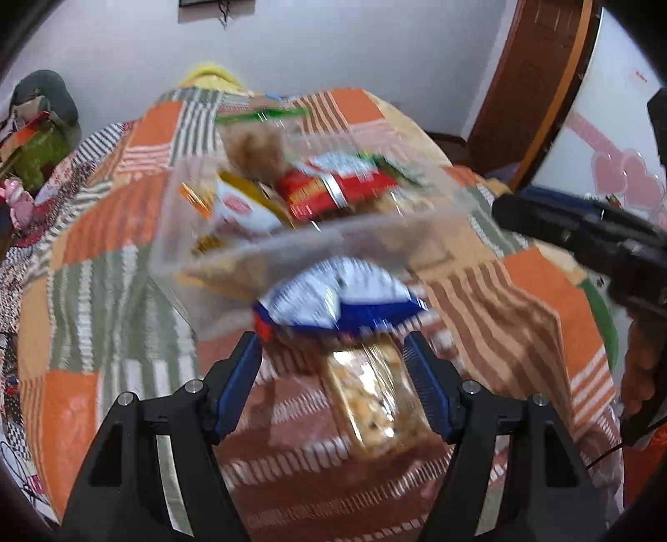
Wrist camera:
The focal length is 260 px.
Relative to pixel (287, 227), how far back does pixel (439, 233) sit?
Relative to the camera, pixel (439, 233) is deeper than pixel (287, 227) by 45 mm.

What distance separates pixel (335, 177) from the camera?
Measured from the camera, pixel (335, 177) is 197 mm away.

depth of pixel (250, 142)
The depth of pixel (250, 142) is 185 mm.

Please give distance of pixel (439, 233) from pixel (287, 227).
Measured in 3D, the distance from pixel (439, 233) to pixel (287, 227) is 133 mm.

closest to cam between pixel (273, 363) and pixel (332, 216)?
From the camera's viewpoint, the closer of pixel (273, 363) and pixel (332, 216) is pixel (273, 363).

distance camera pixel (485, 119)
Measured from the camera, pixel (485, 119) is 1662 mm away.

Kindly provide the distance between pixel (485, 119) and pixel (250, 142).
The straight-line distance between pixel (485, 119) and pixel (250, 142) is 2356 mm.

